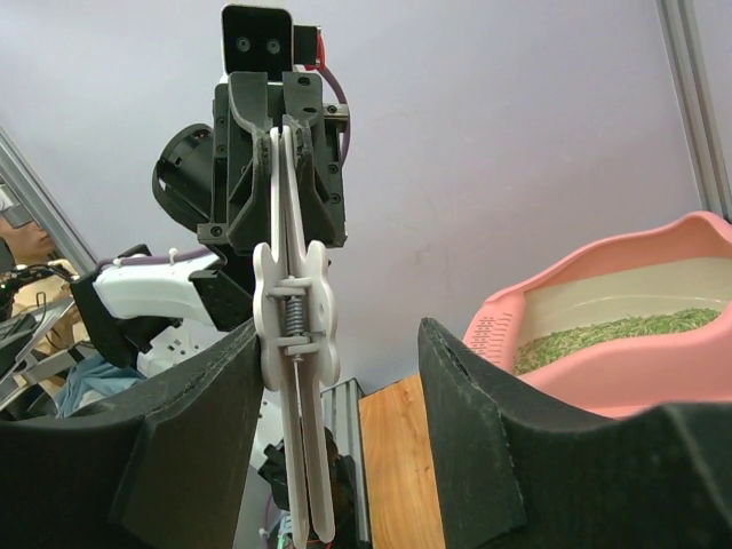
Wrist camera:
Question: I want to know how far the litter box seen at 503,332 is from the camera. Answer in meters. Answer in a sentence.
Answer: From the viewpoint of this photo, the litter box seen at 503,332 is 0.622 meters away.

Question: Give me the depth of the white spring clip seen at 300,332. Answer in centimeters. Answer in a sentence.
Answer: From the viewpoint of this photo, the white spring clip seen at 300,332 is 13.9 centimeters away.

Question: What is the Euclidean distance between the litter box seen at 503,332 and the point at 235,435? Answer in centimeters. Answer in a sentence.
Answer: The 3D distance between the litter box seen at 503,332 and the point at 235,435 comes to 56.2 centimeters.

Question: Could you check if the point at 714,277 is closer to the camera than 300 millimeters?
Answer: no

